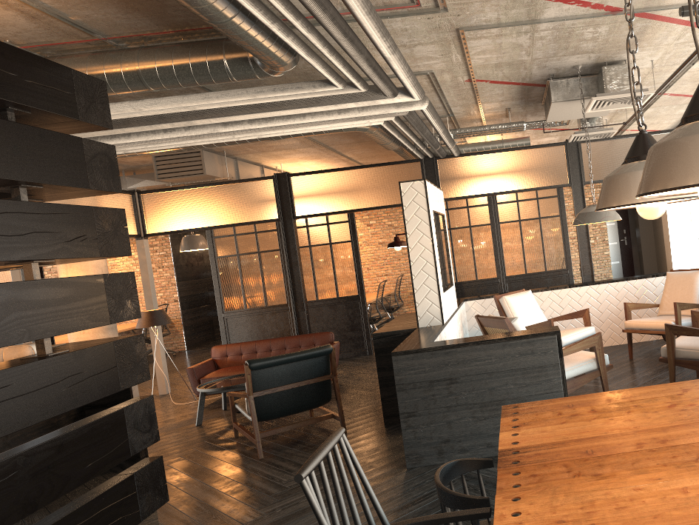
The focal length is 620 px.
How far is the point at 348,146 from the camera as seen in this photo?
9.25 m

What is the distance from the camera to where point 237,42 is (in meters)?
3.77

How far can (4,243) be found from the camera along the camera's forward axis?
3.47 metres

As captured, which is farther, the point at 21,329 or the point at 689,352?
the point at 689,352

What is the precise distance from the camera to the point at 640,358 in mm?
6238

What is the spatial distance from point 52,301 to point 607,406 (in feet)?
9.26

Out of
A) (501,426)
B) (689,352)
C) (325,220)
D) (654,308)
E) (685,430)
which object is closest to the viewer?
(685,430)

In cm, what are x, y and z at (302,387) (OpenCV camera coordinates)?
(-37, 107, 562)

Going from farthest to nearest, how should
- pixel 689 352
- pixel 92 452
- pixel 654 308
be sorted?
pixel 654 308 > pixel 689 352 > pixel 92 452

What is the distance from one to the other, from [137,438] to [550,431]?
281 cm

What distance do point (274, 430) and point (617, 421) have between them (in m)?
4.00

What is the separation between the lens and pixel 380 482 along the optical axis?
4.23m

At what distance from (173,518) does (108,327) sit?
476 centimetres

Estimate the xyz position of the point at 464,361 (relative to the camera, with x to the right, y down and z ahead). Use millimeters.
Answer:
(772, 688, 4239)

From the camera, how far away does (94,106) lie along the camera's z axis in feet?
13.9

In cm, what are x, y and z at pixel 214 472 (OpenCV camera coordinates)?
(-97, 161, 528)

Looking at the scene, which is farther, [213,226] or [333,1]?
[213,226]

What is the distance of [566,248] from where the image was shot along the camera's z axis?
29.4 feet

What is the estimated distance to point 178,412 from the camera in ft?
26.0

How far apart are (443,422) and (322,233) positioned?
5938 mm

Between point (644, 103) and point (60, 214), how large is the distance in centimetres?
491

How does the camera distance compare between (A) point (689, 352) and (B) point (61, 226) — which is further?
(A) point (689, 352)

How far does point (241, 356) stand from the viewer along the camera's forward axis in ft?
27.6
